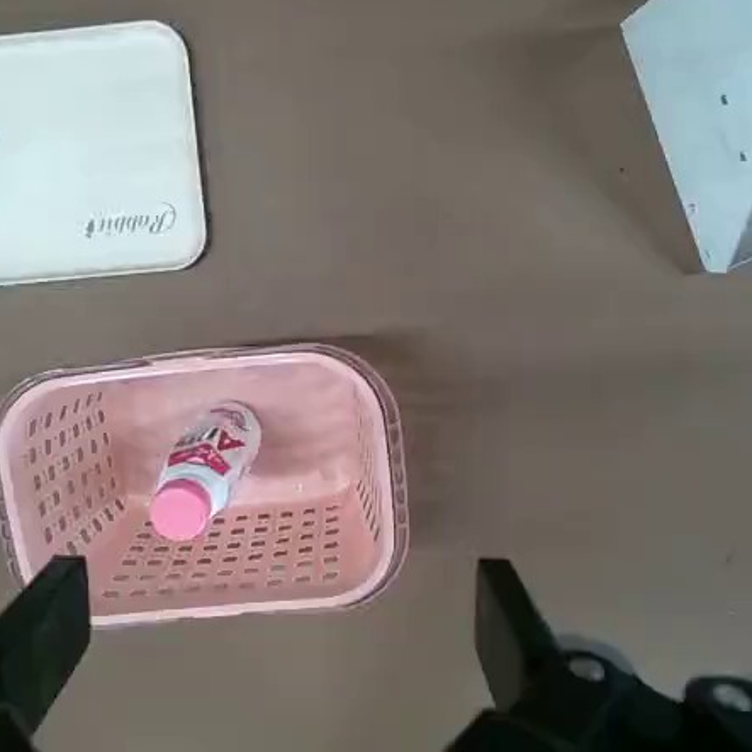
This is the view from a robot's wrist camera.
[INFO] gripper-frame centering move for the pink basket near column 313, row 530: Left: 7 millimeters / down: 162 millimeters.
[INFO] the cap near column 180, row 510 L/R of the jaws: Left.
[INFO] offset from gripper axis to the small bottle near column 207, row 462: Left: 81 millimeters / down: 70 millimeters.
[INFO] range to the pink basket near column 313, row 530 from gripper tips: 449 millimeters.
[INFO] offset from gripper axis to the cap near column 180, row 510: Left: 91 millimeters / down: 90 millimeters.
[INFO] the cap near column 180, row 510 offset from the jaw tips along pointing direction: 276 millimeters.
